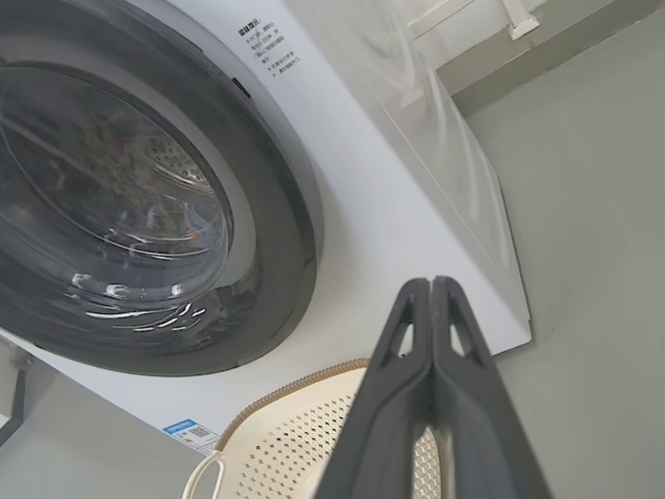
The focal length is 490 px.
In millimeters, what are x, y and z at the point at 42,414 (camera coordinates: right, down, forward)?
(-820, 467, 1561)

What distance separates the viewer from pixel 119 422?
3.929 ft

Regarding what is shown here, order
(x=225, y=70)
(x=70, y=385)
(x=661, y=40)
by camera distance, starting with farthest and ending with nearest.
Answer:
(x=70, y=385)
(x=661, y=40)
(x=225, y=70)

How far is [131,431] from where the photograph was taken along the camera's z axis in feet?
3.74

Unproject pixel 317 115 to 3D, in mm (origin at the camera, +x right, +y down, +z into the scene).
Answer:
(-13, -117, 423)

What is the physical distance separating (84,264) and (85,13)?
0.36m

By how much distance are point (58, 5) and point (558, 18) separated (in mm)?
1027

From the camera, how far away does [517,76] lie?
1.03 metres

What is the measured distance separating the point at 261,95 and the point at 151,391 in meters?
0.49

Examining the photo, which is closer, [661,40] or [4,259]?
[4,259]

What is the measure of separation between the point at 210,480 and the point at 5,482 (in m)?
1.06

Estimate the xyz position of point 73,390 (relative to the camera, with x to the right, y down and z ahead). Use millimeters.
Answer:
(-713, 388, 1511)

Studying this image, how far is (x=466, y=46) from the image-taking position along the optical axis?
1142mm

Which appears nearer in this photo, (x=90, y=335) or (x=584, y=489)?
(x=584, y=489)

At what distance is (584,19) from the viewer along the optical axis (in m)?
0.94

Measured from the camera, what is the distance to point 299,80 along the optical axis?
405 mm

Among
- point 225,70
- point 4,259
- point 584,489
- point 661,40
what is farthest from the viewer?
point 661,40

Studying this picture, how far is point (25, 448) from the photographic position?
1.46 m

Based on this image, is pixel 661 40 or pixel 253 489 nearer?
pixel 253 489

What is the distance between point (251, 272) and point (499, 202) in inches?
17.21

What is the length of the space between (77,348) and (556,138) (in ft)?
2.67

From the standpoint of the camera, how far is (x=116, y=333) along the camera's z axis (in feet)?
2.06

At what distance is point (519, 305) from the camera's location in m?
0.57
